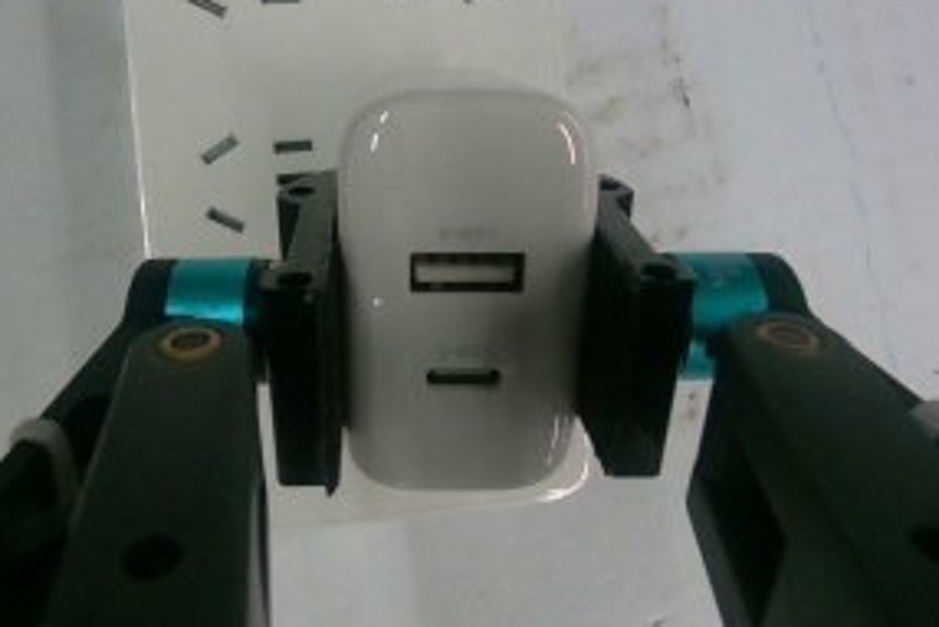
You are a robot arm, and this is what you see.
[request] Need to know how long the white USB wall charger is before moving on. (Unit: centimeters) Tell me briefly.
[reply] 5.7 cm end to end.
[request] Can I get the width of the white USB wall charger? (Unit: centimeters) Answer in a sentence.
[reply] It measures about 3.2 cm.
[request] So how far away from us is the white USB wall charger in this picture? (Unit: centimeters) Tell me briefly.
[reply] Maybe 9.3 cm.
